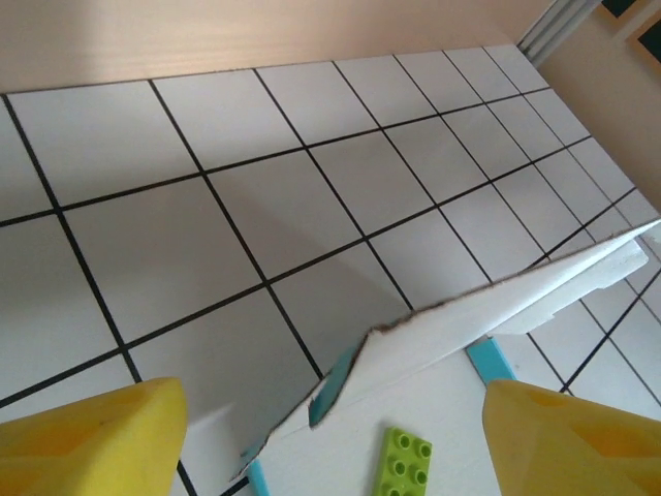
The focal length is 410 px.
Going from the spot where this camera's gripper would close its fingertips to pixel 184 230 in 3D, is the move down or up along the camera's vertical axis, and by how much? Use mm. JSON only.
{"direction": "up", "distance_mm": 48}

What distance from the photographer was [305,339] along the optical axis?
28.5cm

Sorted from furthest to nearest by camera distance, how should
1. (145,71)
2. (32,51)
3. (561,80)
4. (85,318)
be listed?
(561,80) → (145,71) → (32,51) → (85,318)

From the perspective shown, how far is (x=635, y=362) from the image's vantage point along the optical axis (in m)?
0.416

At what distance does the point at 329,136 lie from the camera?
389 millimetres

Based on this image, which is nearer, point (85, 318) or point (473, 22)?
point (85, 318)

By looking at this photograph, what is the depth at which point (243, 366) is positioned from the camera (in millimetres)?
260

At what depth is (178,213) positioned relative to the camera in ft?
0.952

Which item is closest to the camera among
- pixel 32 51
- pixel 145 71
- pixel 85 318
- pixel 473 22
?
pixel 85 318

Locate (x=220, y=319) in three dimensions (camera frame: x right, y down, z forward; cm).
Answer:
(-7.1, 4.6, 26.7)

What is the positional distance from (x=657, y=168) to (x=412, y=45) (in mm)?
424

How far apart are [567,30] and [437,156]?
40.1 cm

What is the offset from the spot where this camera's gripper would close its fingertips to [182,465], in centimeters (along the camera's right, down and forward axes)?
(-8.2, 8.4, 12.8)

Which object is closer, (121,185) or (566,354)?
(121,185)

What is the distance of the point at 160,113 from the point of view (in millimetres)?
323

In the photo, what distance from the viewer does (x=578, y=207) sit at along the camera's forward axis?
51.2cm

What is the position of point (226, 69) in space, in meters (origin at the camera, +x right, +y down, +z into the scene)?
(-0.093, -0.165, 0.372)

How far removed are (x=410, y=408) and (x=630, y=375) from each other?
0.266 meters

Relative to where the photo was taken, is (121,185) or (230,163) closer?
(121,185)

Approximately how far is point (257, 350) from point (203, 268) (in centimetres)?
6.7

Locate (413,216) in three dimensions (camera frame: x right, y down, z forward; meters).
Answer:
(0.080, -0.032, 0.384)

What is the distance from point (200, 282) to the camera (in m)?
0.274

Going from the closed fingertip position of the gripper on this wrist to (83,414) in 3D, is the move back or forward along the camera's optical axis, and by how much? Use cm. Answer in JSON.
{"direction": "back", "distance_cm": 2.1}

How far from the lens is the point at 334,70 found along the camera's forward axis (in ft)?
1.438

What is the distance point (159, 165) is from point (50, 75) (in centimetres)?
9.5

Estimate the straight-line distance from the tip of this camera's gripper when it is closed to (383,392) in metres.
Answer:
0.210

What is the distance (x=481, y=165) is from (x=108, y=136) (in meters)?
0.378
